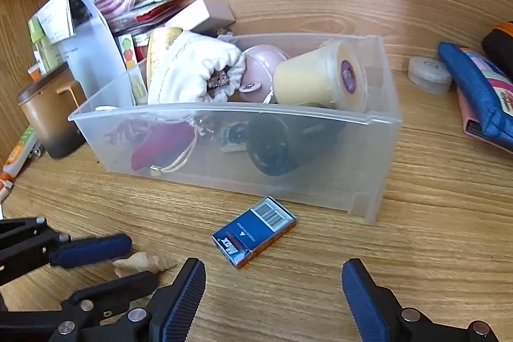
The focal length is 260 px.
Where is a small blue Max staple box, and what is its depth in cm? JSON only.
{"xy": [265, 222], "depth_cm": 15.9}
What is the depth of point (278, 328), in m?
0.12
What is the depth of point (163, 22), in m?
0.28
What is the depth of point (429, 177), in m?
0.18
